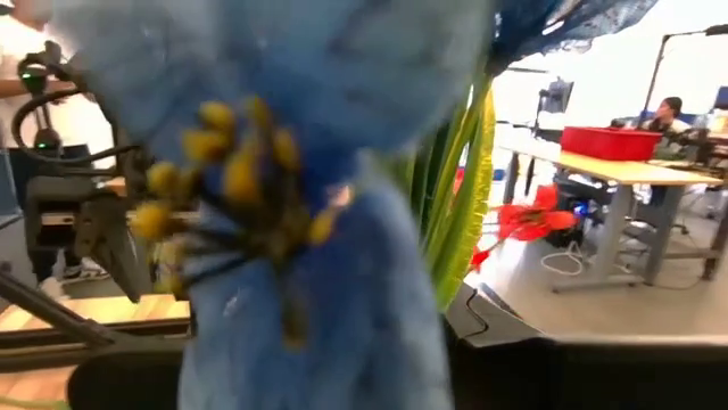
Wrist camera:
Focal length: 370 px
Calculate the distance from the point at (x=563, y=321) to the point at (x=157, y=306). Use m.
2.3 metres
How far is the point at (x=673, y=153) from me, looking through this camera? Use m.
2.7 metres
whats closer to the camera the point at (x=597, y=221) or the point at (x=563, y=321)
The point at (x=563, y=321)
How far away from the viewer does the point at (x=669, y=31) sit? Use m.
3.1 metres
